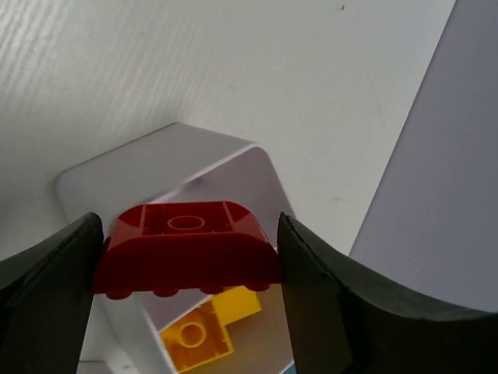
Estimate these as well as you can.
Input: Fingertips to the red lego near (166, 249), what's the distance?
Output: 2.5 centimetres
